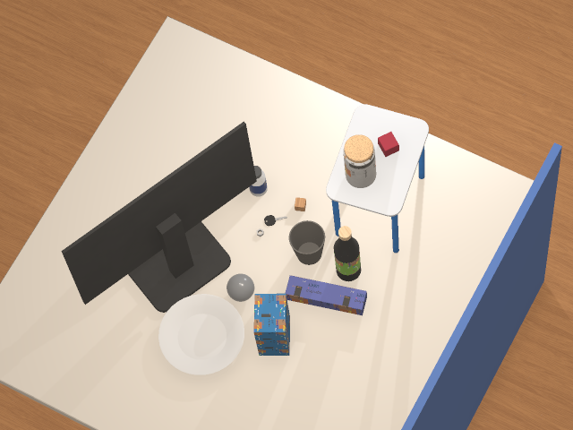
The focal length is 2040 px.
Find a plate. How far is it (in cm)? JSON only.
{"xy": [201, 334], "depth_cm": 484.7}
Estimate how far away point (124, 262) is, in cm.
470.8
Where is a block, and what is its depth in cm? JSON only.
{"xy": [388, 144], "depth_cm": 469.4}
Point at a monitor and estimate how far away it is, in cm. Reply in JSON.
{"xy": [166, 229], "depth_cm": 466.0}
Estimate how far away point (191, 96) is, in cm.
511.0
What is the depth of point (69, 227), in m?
4.986
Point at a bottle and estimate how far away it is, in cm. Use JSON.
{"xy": [346, 255], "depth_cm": 474.6}
